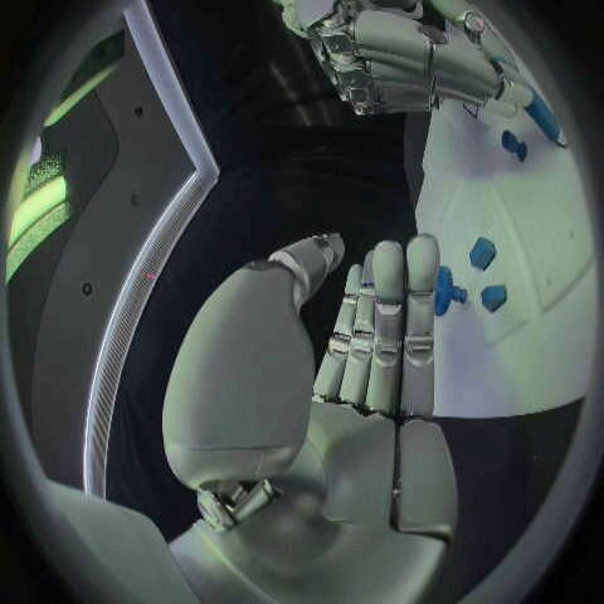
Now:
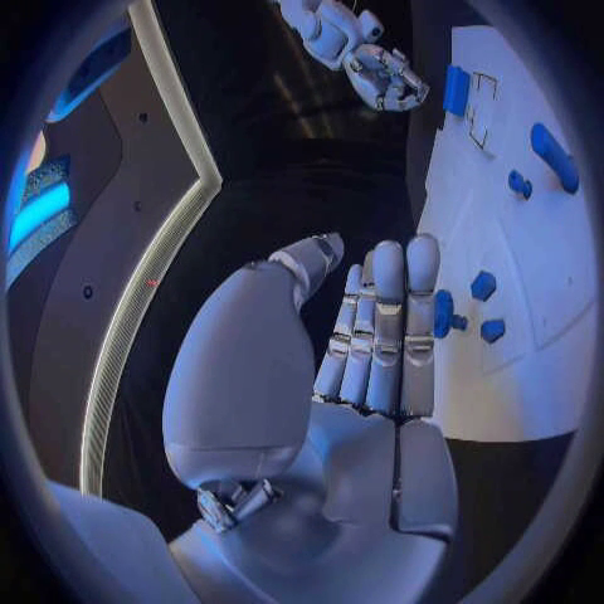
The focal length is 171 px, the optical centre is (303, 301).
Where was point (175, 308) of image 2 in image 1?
[174, 300]
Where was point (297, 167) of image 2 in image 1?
[295, 156]
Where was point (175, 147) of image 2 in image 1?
[172, 141]
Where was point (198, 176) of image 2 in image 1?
[195, 168]
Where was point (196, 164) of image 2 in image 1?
[193, 156]
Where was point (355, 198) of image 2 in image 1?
[353, 185]
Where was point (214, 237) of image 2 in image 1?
[212, 227]
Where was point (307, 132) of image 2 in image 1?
[304, 120]
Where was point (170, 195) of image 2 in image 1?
[168, 188]
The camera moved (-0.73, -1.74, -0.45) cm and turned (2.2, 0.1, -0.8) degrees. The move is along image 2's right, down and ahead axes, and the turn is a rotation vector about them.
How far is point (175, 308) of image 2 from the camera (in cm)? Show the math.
Same point in image 1: (174, 300)
Lens distortion: too large to triangulate
Depth: about 91.6 cm
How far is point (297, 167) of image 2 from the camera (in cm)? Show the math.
Same point in image 1: (295, 156)
Lens distortion: too large to triangulate
Depth: about 110.6 cm
